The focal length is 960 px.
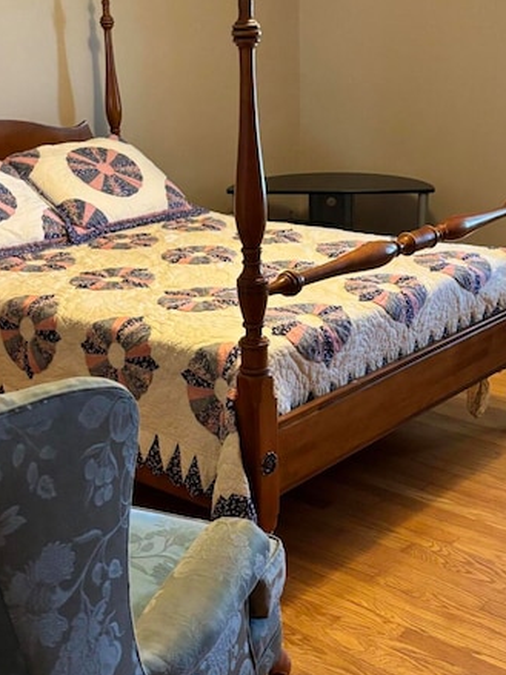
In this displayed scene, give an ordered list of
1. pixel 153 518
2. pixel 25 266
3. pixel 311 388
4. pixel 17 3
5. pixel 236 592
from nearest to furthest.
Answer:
pixel 236 592, pixel 153 518, pixel 311 388, pixel 25 266, pixel 17 3

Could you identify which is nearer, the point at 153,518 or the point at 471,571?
the point at 153,518

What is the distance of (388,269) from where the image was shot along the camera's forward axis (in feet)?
10.2

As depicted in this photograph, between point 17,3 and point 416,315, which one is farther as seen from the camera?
point 17,3

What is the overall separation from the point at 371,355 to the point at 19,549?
70.2 inches

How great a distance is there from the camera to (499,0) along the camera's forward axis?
4666mm

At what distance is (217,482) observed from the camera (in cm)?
233

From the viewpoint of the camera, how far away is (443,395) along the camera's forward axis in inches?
122

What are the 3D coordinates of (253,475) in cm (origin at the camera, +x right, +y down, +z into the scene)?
(0, 34, 232)

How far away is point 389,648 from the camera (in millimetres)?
2243

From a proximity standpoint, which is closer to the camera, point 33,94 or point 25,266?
point 25,266

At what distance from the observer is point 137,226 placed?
381cm

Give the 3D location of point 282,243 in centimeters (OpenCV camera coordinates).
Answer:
(11, -33, 345)

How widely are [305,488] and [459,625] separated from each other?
0.88m

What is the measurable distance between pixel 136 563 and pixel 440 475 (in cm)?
167

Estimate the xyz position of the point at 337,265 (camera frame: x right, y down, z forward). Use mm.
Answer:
(223, -189, 2531)

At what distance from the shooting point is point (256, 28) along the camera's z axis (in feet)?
6.67

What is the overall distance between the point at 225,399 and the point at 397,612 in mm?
698

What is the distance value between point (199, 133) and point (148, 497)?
2600 millimetres

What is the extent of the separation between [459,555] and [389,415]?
457 millimetres

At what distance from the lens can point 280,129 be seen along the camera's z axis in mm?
5488

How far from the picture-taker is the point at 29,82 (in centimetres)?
417

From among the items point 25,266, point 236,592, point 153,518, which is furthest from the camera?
point 25,266
